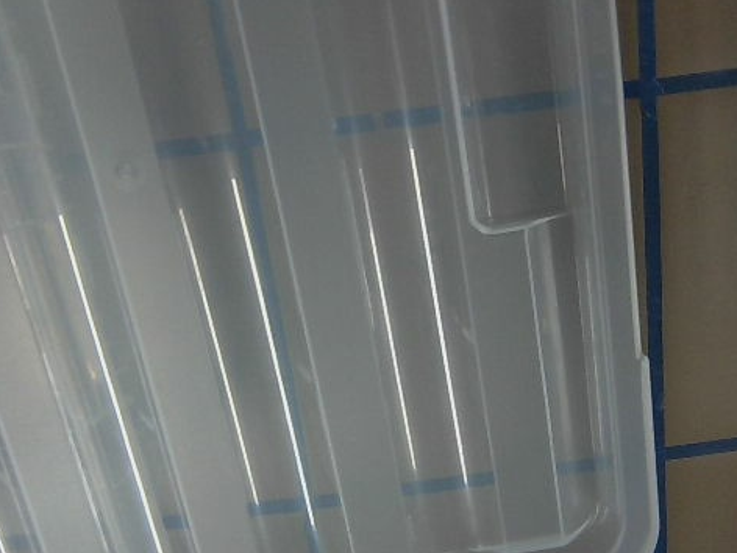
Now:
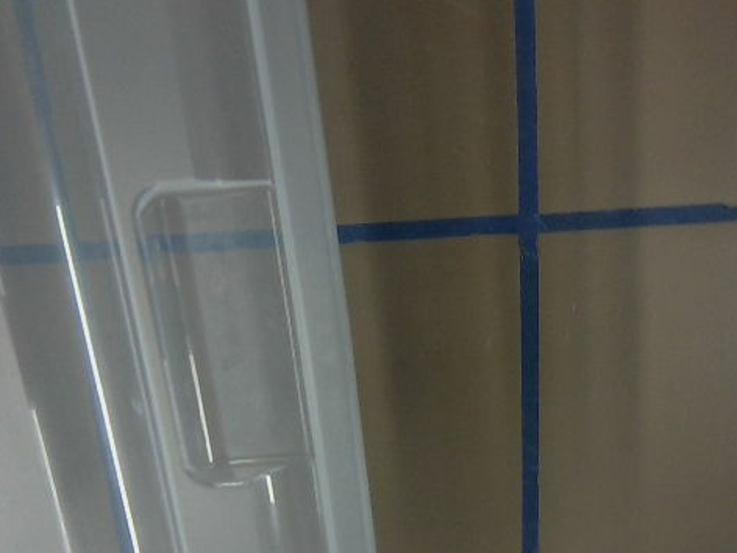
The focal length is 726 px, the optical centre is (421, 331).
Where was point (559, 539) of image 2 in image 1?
[682, 383]
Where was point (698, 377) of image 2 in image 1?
out of view
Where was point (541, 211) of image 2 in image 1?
[658, 76]
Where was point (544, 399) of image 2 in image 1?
[665, 251]
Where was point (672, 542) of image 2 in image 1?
out of view
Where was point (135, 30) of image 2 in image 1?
out of view
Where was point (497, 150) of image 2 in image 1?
[619, 22]
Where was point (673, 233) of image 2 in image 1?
out of view
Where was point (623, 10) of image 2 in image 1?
out of view
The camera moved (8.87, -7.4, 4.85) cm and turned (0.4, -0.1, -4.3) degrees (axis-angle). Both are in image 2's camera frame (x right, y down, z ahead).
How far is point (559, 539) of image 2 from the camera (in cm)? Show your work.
In image 1: (682, 383)
Lens distortion: small
Without the rotation = (682, 383) rotated by (-0.4, 0.1, 4.3) degrees = (679, 408)
Shift in y = 408 - 539 = -131 px
Pixels from centre = 408 - 331 = 77 px
Depth = (focal length × move down - pixels from centre × move ahead) / shift = (726 × (-7.4) - 77 × 4.85) / (-131) = (-5372.4 - 373.45) / (-131) = -5745.85 / (-131) = 43.9 cm
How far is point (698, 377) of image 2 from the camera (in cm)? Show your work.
In image 1: out of view, so can't triangulate
Estimated depth ≈ 40.8 cm
